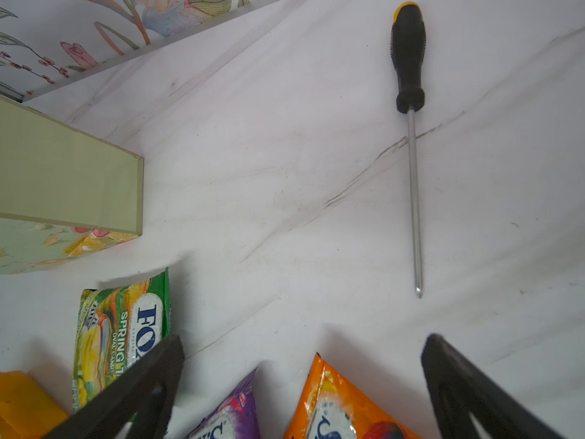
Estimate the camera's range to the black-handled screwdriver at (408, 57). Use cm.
20.8
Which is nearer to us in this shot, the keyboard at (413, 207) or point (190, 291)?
no keyboard visible
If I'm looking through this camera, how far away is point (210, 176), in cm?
29.9
